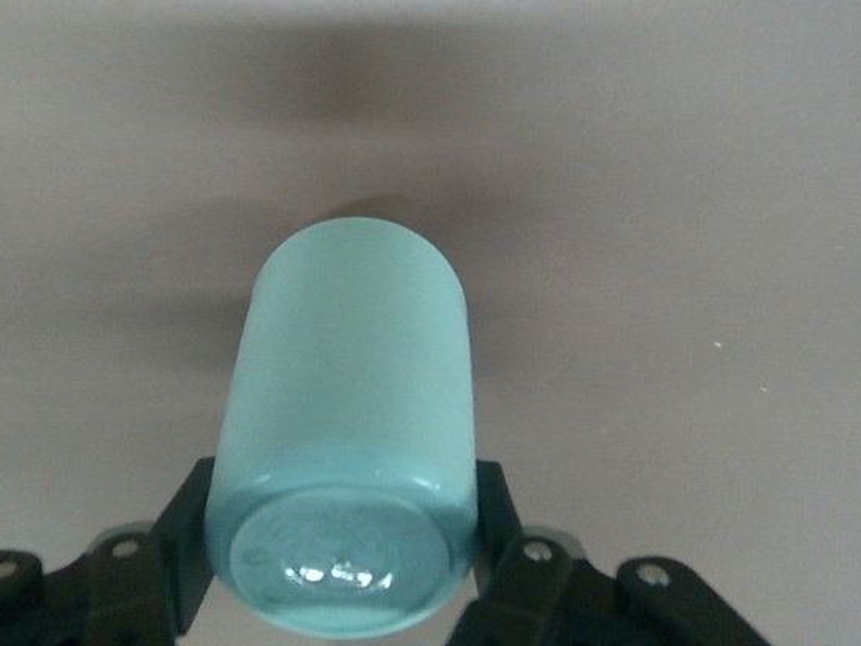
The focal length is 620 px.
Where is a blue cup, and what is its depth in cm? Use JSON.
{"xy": [343, 507], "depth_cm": 11.8}
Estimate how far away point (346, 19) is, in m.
0.196
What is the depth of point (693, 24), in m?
0.197
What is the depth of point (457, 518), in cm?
12.2
